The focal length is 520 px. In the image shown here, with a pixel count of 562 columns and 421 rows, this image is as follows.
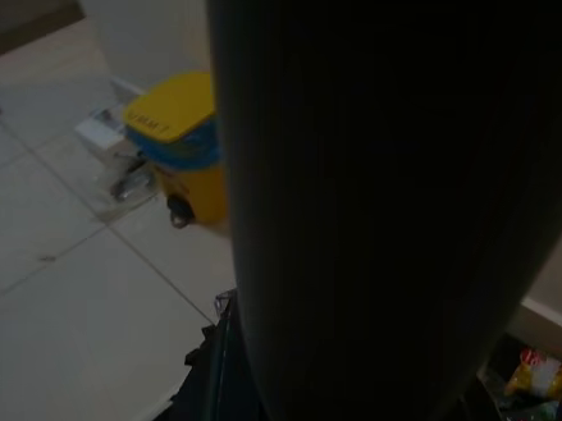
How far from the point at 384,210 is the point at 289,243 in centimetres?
1.2

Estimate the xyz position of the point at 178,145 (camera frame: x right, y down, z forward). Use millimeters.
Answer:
(-165, -104, 833)

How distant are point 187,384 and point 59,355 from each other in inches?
32.55

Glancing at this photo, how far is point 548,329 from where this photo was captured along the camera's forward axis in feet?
1.923

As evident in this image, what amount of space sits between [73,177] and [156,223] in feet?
0.947

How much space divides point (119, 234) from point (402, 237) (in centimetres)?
96.6

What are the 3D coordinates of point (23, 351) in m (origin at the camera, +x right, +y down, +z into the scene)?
(-0.415, 0.228, 0.819)

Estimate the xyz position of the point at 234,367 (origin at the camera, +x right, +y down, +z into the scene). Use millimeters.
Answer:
(-6, 22, 70)

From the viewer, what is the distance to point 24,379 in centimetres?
78.4

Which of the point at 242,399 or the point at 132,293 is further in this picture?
the point at 132,293

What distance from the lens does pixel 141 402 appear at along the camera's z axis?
2.331ft

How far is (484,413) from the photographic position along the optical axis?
68mm

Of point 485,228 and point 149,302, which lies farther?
point 149,302

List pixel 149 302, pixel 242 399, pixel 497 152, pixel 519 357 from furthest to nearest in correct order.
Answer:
pixel 149 302 > pixel 519 357 > pixel 242 399 > pixel 497 152

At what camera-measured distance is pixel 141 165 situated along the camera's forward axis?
104.5 cm

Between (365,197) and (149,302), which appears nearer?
(365,197)

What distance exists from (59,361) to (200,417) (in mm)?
829

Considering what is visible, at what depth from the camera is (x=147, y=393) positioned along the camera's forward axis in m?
0.720

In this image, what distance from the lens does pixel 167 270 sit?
876 mm

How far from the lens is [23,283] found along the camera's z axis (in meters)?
0.923

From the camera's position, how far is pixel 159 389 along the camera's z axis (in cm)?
71.9

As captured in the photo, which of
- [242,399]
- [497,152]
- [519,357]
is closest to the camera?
[497,152]

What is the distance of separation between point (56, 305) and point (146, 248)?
17.6cm
